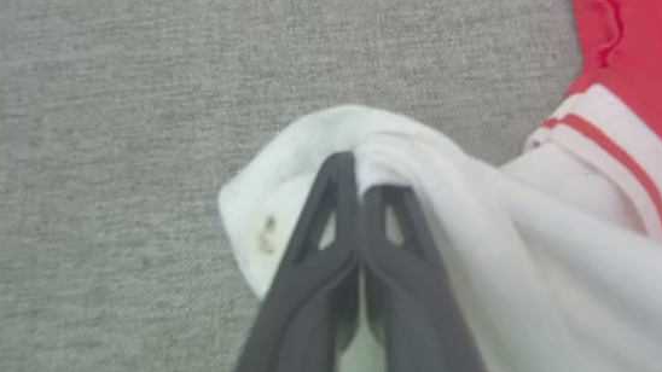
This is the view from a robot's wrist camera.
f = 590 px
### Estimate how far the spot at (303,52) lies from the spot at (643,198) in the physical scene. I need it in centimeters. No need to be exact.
roughly 9 centimeters

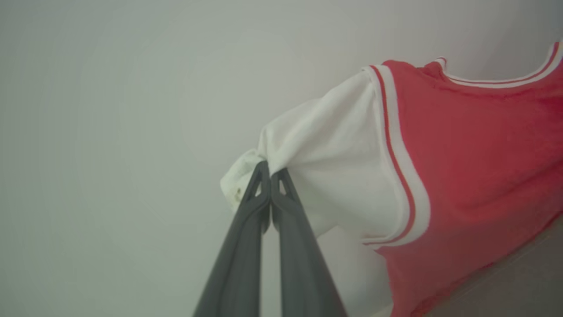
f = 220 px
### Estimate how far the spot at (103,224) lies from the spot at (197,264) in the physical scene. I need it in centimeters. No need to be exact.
roughly 16 centimeters

